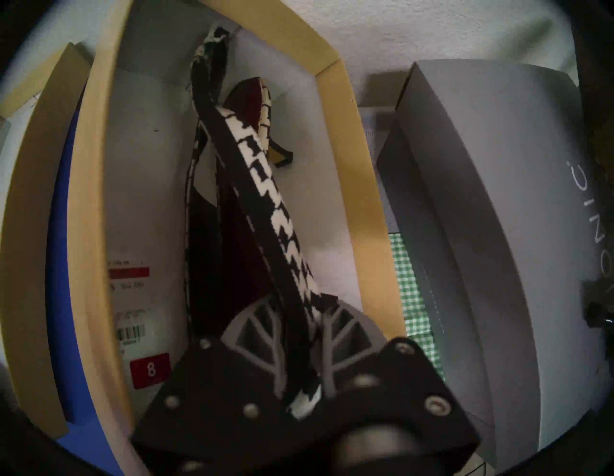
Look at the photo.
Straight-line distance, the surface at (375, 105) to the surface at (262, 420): 307 millimetres.
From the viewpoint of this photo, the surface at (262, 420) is 52 millimetres away.
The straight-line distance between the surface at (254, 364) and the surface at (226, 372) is 9 millimetres.
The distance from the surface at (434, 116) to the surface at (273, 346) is 158 millimetres.
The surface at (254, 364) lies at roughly 71 millimetres from the camera.
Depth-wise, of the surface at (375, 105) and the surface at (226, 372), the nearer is the surface at (226, 372).
